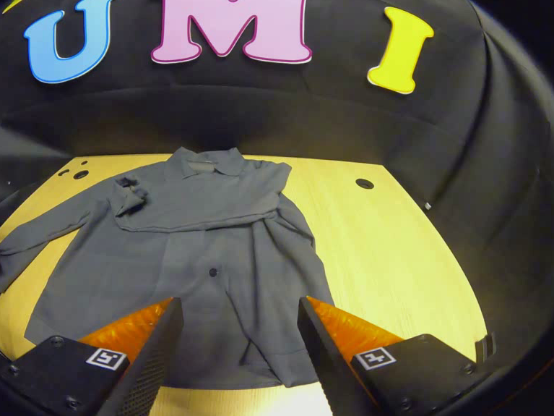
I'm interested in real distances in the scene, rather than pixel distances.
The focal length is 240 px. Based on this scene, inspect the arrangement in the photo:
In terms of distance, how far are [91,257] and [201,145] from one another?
46.9 cm

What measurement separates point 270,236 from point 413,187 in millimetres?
682

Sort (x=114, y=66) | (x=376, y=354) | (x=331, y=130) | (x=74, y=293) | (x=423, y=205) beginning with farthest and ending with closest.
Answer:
(x=423, y=205) → (x=331, y=130) → (x=114, y=66) → (x=74, y=293) → (x=376, y=354)

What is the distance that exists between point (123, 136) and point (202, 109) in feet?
0.888

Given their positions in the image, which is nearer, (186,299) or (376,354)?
(376,354)

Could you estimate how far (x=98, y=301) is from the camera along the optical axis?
25.1 centimetres

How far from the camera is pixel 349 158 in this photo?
2.440 feet

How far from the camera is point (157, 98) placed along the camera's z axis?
1.539 ft

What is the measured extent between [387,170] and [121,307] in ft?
2.947

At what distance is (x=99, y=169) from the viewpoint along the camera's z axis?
55.4cm

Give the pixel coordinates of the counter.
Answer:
[399,256]

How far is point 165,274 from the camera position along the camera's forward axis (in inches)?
12.84

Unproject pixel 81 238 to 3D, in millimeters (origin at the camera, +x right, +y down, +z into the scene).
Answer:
(-376, 71, 329)

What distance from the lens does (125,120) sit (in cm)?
50.5

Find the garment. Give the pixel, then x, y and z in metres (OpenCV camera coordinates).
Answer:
(203, 256), at (-0.122, 0.094, 0.370)

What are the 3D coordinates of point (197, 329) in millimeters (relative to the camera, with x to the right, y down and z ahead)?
(-101, 191, 264)

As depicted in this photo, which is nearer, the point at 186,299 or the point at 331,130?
the point at 186,299

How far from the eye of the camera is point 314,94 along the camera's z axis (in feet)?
1.714

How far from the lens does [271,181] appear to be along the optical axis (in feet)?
1.737
